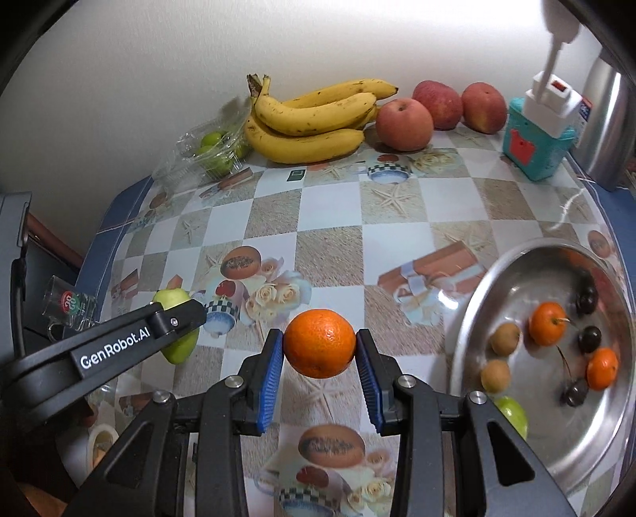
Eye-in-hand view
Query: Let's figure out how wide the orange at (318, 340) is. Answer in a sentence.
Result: The real width of the orange at (318, 340) is roughly 3.5 centimetres.
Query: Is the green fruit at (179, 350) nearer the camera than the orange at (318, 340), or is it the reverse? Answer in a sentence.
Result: Measured from the camera, the closer of the green fruit at (179, 350) and the orange at (318, 340) is the orange.
